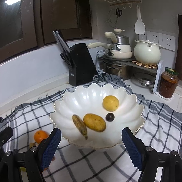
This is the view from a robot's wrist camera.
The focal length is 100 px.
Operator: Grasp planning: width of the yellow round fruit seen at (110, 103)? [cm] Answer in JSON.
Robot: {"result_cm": 5.9}
